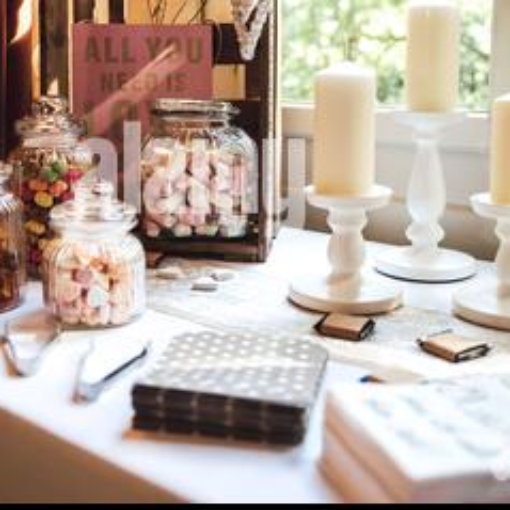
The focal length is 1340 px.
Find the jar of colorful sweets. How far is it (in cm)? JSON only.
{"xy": [45, 169], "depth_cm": 160.5}
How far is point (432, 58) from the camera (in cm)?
157.1
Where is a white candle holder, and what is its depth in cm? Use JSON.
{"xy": [427, 210], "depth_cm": 163.5}
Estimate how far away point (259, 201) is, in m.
1.691
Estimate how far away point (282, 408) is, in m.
1.195
